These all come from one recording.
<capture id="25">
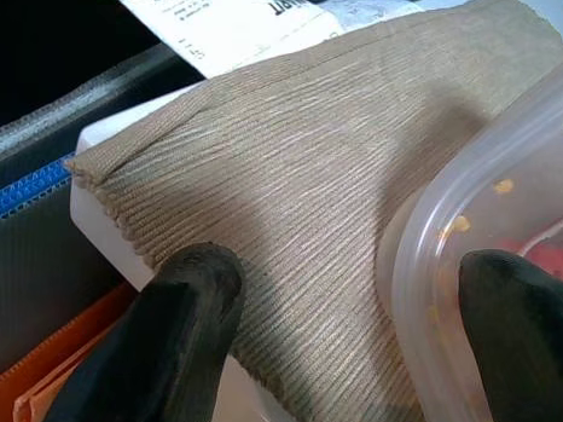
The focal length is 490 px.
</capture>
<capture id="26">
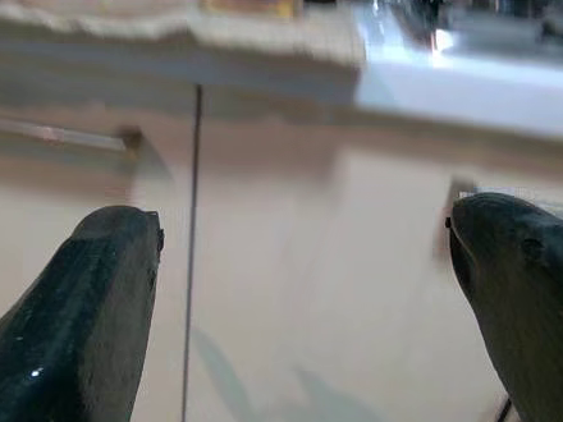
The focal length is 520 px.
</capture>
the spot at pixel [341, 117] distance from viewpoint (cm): 36.3
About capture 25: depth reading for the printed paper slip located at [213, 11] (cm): 15.2
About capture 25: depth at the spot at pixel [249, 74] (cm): 14.5
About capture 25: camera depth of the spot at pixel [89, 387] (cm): 6.3
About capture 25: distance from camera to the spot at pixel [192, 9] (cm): 14.8
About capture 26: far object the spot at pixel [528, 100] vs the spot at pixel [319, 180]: spot at pixel [319, 180]
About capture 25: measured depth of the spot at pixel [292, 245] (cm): 12.8
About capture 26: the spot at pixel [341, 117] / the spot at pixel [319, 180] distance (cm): 5.2
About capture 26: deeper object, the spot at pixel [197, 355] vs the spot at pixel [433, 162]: spot at pixel [197, 355]
